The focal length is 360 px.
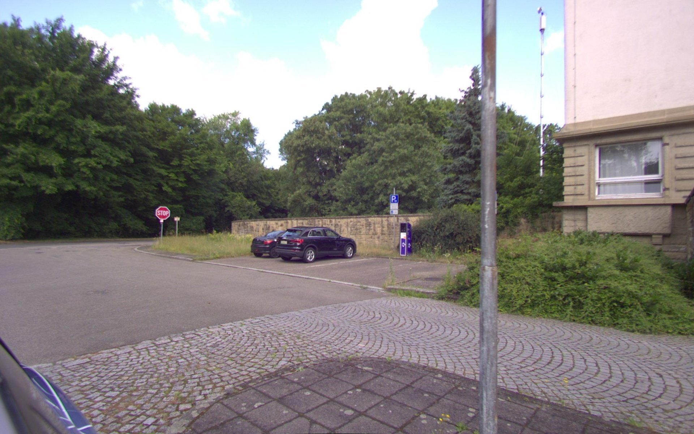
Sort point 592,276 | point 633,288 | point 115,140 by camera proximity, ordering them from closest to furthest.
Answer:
point 633,288 → point 592,276 → point 115,140

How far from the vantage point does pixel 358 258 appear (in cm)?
1866

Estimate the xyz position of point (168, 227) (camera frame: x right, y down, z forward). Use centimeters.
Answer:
(-2295, 153, 4774)

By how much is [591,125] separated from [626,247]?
21.0 ft

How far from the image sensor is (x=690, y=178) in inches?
430

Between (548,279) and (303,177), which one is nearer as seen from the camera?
(548,279)

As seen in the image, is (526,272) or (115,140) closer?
(526,272)

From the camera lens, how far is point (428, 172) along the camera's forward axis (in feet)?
108

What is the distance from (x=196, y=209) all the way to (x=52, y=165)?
2106 centimetres

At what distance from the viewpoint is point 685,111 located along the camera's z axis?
1101 centimetres

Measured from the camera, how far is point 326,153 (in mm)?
45558

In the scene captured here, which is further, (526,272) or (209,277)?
(209,277)

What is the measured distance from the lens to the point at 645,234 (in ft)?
37.8

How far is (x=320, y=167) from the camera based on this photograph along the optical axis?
1835 inches

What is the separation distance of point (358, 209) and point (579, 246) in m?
27.7

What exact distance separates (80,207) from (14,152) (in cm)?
1630

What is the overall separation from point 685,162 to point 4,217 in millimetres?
41808

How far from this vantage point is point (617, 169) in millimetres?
12598

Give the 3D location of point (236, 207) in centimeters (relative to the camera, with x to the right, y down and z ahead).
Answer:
(-1744, -134, 5988)

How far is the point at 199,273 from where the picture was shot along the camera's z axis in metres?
12.1

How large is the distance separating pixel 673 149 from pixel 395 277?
9466mm

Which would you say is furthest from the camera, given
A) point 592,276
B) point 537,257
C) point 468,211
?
point 468,211

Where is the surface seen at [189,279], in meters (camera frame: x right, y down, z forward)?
(-4.46, 1.82, 10.60)
